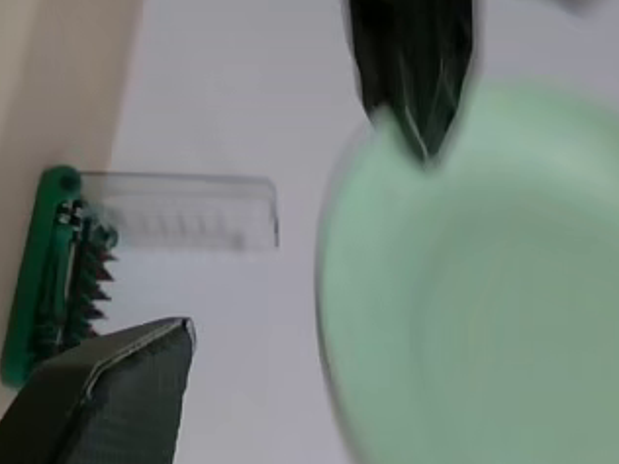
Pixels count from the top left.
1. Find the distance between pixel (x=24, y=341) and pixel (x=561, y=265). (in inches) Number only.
14.6
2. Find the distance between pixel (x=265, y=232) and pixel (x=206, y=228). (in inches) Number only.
1.9
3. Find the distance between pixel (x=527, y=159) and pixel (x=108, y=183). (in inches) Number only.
15.9
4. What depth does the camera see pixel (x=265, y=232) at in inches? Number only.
24.2
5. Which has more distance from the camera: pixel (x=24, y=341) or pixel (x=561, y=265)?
pixel (x=24, y=341)
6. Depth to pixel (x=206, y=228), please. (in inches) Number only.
24.8
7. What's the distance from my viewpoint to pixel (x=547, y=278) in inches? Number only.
9.4
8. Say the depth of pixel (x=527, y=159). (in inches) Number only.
10.3
